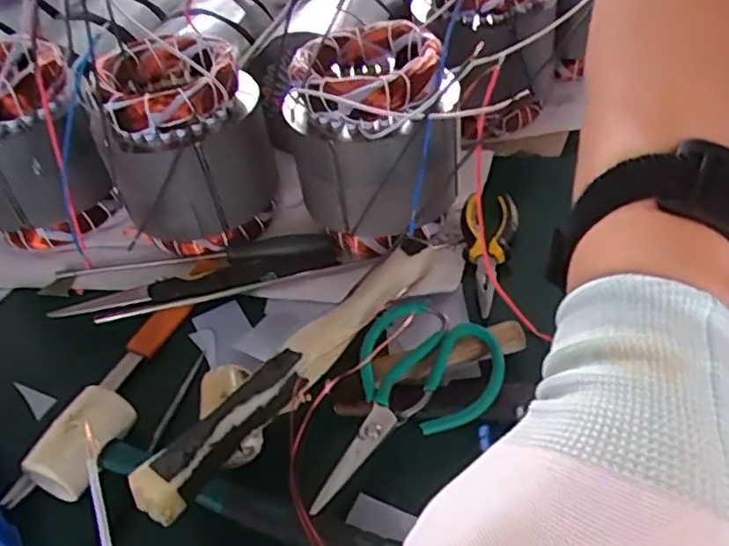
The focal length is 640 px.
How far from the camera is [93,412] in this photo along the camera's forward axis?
0.466m

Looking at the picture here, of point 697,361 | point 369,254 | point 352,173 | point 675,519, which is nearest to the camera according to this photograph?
point 675,519

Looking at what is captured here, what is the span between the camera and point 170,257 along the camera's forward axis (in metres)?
0.646

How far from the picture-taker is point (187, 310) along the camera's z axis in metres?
0.584

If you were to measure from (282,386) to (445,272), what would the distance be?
21.3cm

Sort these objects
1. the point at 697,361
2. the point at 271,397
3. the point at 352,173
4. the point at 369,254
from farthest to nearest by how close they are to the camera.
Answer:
the point at 369,254 > the point at 352,173 > the point at 271,397 > the point at 697,361

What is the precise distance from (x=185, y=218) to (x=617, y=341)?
1.562ft

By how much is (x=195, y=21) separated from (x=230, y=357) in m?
0.406

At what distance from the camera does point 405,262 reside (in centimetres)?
56.2

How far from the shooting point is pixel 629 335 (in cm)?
18.1

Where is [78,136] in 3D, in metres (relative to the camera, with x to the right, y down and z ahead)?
(-0.279, -0.134, 0.625)

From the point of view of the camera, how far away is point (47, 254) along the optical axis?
67.5cm

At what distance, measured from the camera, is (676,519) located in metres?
0.145

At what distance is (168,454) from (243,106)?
1.061ft

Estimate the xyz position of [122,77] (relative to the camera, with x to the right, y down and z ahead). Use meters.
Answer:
(-0.223, -0.180, 0.590)

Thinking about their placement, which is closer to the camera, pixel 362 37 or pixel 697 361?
pixel 697 361

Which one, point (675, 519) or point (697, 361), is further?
point (697, 361)

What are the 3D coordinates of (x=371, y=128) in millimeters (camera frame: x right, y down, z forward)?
(6, -118, 520)

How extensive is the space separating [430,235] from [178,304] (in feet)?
0.816

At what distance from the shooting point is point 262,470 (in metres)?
0.460

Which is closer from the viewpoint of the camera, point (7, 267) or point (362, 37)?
point (362, 37)

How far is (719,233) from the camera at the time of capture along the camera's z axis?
0.655ft

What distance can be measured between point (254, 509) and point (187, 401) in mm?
122
